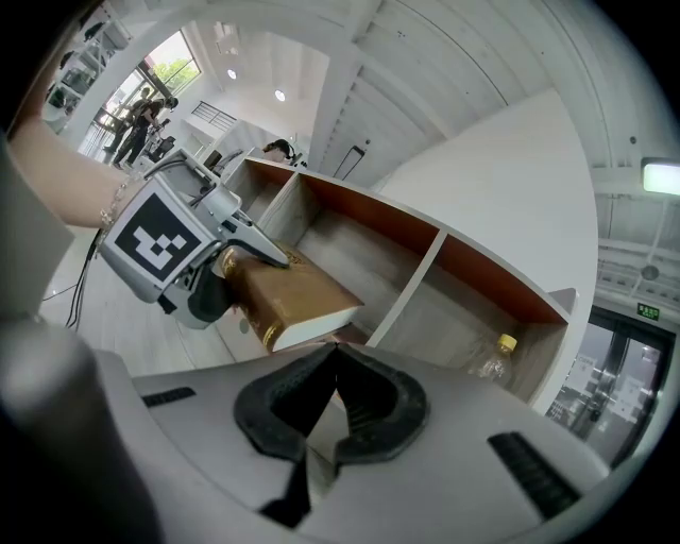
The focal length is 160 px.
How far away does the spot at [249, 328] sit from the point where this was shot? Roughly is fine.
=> 42 cm from the camera.
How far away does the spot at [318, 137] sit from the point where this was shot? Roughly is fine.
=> 219 cm from the camera.
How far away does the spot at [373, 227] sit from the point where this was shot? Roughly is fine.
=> 36 cm from the camera.
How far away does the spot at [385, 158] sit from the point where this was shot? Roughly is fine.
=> 206 cm from the camera.
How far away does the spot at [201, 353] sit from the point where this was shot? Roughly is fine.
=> 34 cm from the camera.
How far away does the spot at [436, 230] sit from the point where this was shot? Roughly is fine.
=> 20 cm from the camera.
